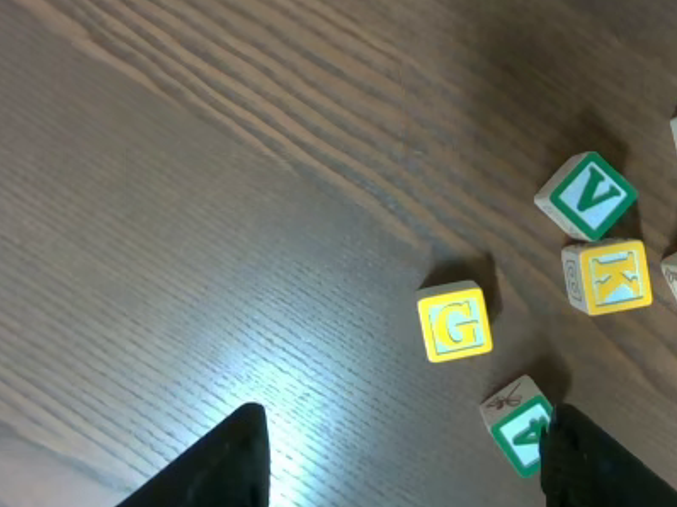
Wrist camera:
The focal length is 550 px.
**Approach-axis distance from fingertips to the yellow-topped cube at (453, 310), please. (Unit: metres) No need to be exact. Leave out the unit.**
0.14

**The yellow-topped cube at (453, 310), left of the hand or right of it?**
right

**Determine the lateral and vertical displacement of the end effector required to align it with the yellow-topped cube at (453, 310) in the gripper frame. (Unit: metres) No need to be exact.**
0.02 to the right, then 0.07 down

